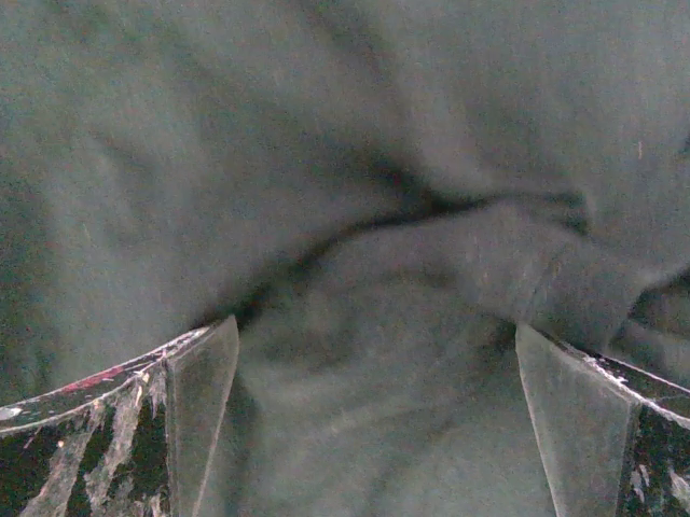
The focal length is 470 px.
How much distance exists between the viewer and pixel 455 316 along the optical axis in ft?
0.468

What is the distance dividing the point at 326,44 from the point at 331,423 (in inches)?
4.61

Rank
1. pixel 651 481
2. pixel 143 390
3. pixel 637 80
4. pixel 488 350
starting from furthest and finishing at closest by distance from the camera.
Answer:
pixel 488 350 → pixel 637 80 → pixel 143 390 → pixel 651 481

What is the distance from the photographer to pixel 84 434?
2.96 inches

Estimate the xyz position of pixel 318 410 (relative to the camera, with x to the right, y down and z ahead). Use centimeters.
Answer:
(-0.8, 5.0, 15.4)

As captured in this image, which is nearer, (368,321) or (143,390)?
(143,390)

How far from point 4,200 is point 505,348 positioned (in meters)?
0.162

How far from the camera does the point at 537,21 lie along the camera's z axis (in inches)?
4.80

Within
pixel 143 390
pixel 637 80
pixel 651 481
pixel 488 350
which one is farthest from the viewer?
pixel 488 350

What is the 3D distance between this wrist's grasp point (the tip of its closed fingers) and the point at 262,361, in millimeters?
38

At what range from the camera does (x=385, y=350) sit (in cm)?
14.5

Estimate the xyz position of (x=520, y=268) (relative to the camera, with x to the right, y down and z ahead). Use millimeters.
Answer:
(52, 3, 133)

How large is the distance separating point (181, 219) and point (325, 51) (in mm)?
64

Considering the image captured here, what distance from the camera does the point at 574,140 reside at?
0.415ft

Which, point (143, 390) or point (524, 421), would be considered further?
point (524, 421)

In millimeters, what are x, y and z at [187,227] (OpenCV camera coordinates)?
(-47, -9, 144)

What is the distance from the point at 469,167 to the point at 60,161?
0.122 metres

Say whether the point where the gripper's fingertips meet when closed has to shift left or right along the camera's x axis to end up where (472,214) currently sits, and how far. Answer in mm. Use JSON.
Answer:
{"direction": "right", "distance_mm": 28}

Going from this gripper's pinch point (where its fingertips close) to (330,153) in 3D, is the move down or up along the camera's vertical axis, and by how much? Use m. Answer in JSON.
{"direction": "up", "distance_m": 0.052}

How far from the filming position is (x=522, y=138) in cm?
12.9

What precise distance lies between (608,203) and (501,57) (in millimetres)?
52

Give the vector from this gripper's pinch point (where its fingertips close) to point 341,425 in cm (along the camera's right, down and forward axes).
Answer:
(-1.1, 3.4, 0.7)

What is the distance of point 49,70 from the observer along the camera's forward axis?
144mm

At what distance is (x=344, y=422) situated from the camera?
0.155 meters

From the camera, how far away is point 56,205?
0.150 m

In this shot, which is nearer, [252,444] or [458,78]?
[458,78]

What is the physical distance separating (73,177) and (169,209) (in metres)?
0.031
